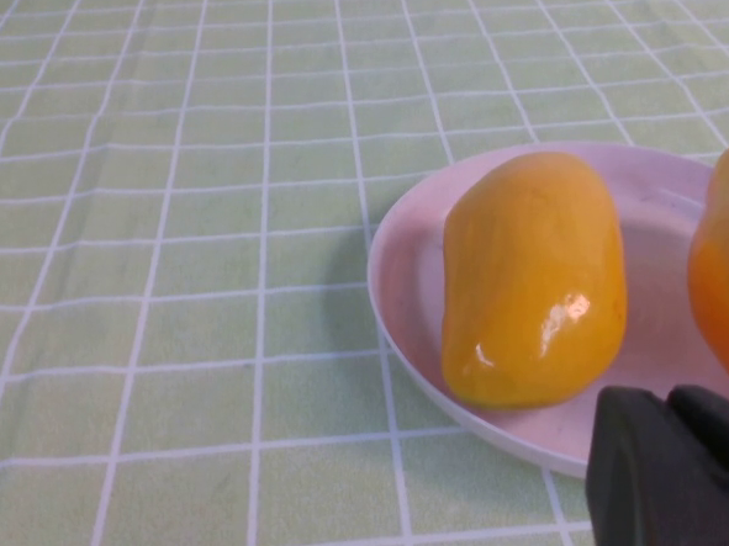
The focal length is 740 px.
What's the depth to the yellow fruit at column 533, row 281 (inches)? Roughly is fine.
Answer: 9
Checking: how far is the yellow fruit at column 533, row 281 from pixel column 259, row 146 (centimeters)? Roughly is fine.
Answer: 22
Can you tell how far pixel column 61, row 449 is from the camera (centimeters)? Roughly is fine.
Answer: 26
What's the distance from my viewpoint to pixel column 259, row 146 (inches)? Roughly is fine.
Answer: 16
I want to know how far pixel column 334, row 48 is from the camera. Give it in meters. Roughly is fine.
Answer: 0.50
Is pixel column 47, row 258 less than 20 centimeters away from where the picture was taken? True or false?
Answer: False
